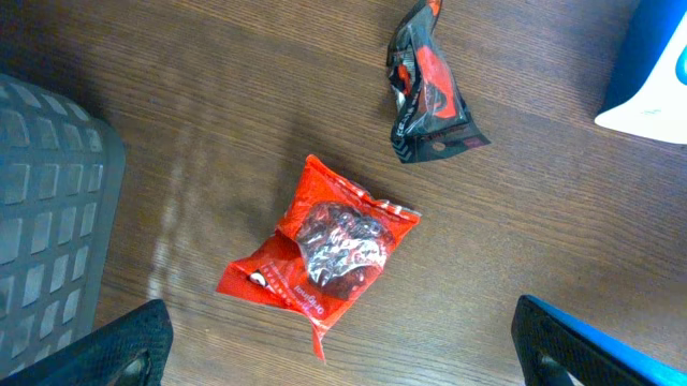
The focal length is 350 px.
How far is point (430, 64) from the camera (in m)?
0.265
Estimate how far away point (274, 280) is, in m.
0.272
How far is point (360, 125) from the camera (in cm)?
30.8
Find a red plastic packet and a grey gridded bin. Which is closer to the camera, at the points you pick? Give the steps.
Red plastic packet: at (316, 264), depth ≈ 28.4 cm
Grey gridded bin: at (60, 148), depth ≈ 22.8 cm
Comparison: 22.8 < 28.4
Answer: grey gridded bin
